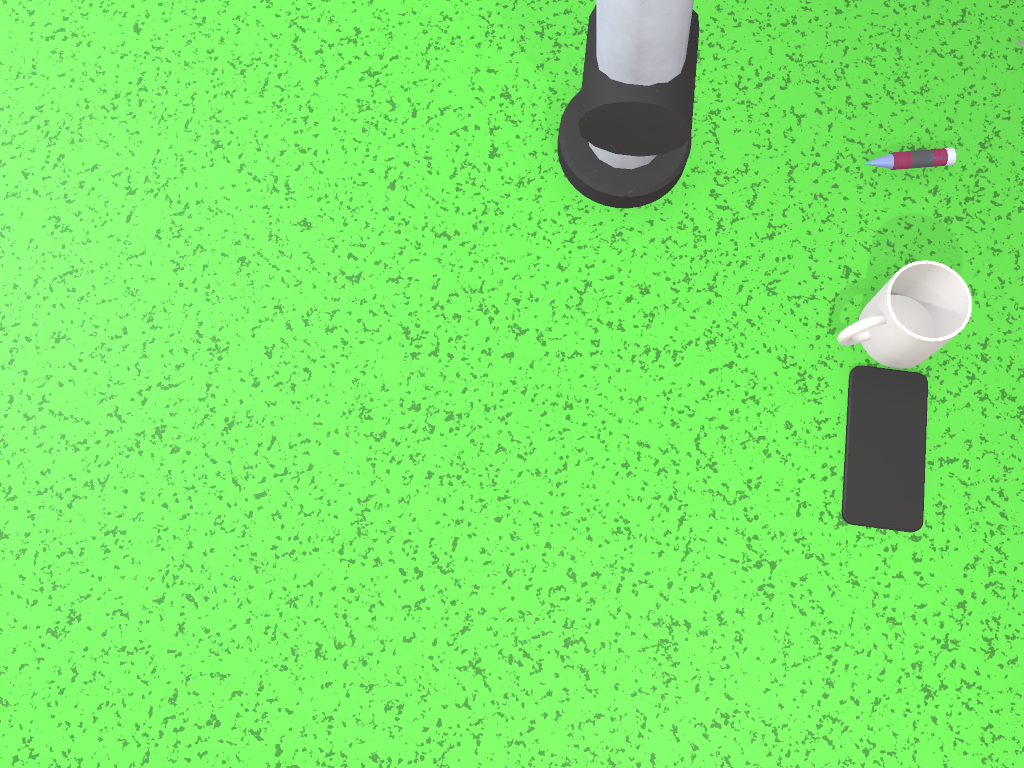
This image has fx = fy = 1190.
depth from camera for the spot at (795,385)
[A] 382 mm
[B] 1124 mm
[C] 784 mm
[D] 547 mm
[B]

In this picture, how far from the camera is the mug @ (918,308)?
[A] 739 mm
[B] 1766 mm
[C] 1143 mm
[C]

the spot at (352,302) further than 2000 mm from cam
[A] No
[B] Yes
[A]

Work out how far the phone @ (885,449) is from the camera's viewpoint.
[A] 1101 mm
[B] 2185 mm
[A]

From the camera's point of view, is the spot at (880,469) more than 700 mm away?
[A] Yes
[B] No
[A]

Range to the marker @ (916,159)?
[A] 1171 mm
[B] 2130 mm
[C] 3872 mm
[A]

I need to know if the spot at (899,23) is closer than 600 mm to the camera.
[A] No
[B] Yes
[A]

Please report the distance between the lens and the spot at (234,502).
[A] 1085 mm
[B] 728 mm
[C] 1616 mm
[D] 489 mm
[A]

